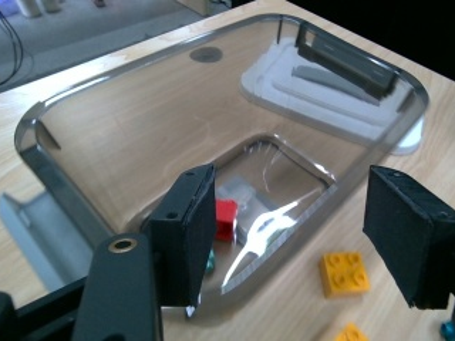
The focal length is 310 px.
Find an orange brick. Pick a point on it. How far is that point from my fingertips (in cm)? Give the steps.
Where the fingertips would meet: pixel (290, 190), depth: about 11.4 cm
Orange brick: pixel (344, 280), depth: about 23.8 cm
Forward = object depth - fingertip depth = 23.8 - 11.4 = 12.4 cm
Right of the fingertips: about 5.2 cm
Down from the fingertips: about 7.8 cm
Straight-line distance = sqrt(forward^2 + right^2 + down^2) = sqrt(12.4^2 + 5.2^2 + 7.8^2) = 15.5 cm
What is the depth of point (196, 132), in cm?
29.9
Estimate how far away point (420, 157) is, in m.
0.367
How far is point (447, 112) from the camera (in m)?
0.428
